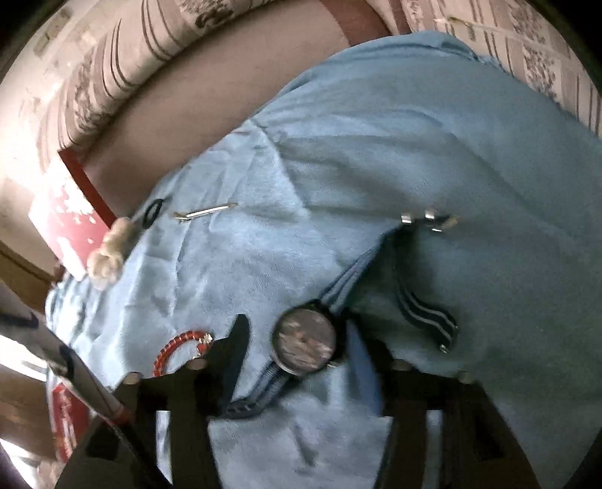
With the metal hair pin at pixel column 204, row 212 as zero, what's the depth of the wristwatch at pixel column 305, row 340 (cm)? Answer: -10.6 cm
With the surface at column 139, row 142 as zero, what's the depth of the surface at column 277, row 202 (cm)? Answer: -14.8 cm
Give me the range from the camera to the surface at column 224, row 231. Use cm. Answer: 19.5 cm
